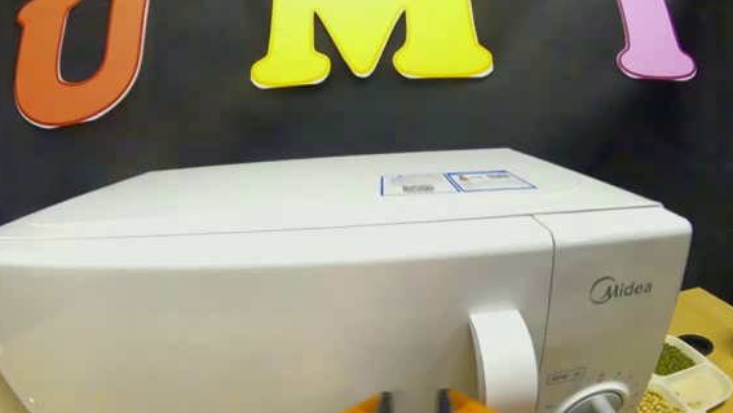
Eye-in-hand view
**Quick one: depth of the white microwave @ (270, 320)?**
5 inches

**I want to know how far pixel (515, 332) is from the camera.
a: 5 inches
b: 3 inches**
a

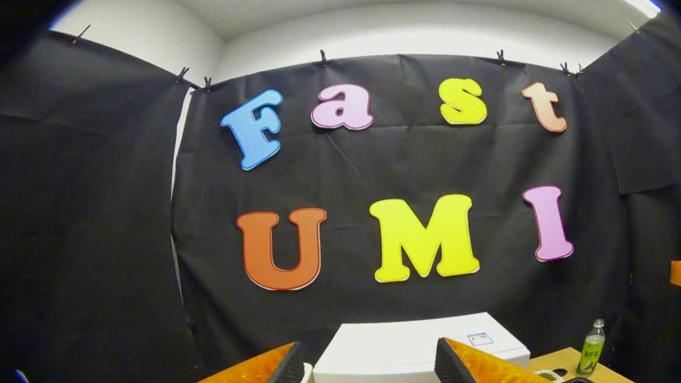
**Quick one: depth of pixel (580, 332)?
a: 21 inches
b: 42 inches
c: 11 inches
d: 5 inches**
a

**I want to know how far pixel (495, 281) is from the camera.
a: 27 inches
b: 51 inches
c: 7 inches
d: 14 inches**
a

